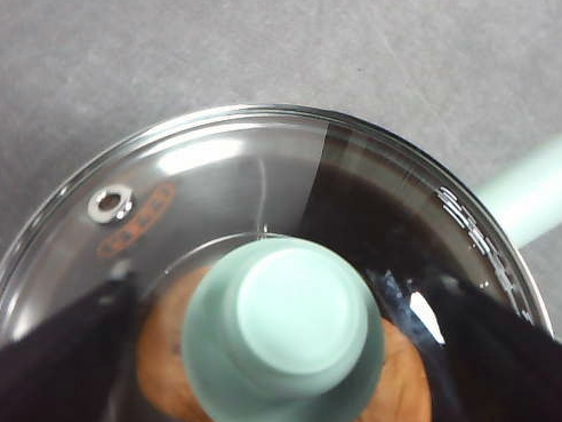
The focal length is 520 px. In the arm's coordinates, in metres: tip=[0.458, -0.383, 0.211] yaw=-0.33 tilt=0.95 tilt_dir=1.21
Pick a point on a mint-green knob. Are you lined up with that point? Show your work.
Mint-green knob: at (294, 315)
Where the gripper would land if lowered straight down: (288, 284)
Offset right in the picture: about 0.000 m
Offset up in the picture: about -0.012 m
Picture right, in the arm's axes = (cos(yaw), sin(yaw)) = (cos(-0.33), sin(-0.33)) = (0.946, -0.324)
Picture up, in the arm's axes = (-sin(yaw), cos(yaw)) = (0.324, 0.946)
Move = offset right * picture right + offset up * picture up = 0.000 * (0.946, -0.324) + (-0.012) * (0.324, 0.946) = (-0.004, -0.011) m
New position = tip + move = (0.458, -0.383) + (-0.004, -0.011) = (0.454, -0.394) m
Length of the move = sqrt((-0.004)^2 + (-0.011)^2) = 0.012 m
Lined up (within 0.02 m)? 0.012 < 0.02, so yes
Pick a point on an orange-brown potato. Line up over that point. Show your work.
Orange-brown potato: at (400, 388)
Where the gripper would land if lowered straight down: (288, 284)
Offset right in the picture: about 0.033 m
Offset up in the picture: about -0.015 m
Picture right, in the arm's axes = (cos(yaw), sin(yaw)) = (cos(-0.33), sin(-0.33)) = (0.946, -0.324)
Picture up, in the arm's axes = (-sin(yaw), cos(yaw)) = (0.324, 0.946)
Move = offset right * picture right + offset up * picture up = 0.033 * (0.946, -0.324) + (-0.015) * (0.324, 0.946) = (0.026, -0.025) m
New position = tip + move = (0.458, -0.383) + (0.026, -0.025) = (0.484, -0.408) m
Length of the move = sqrt(0.026^2 + (-0.025)^2) = 0.036 m
Lined up before the move (within 0.02 m)? 0.036 >= 0.02, so no
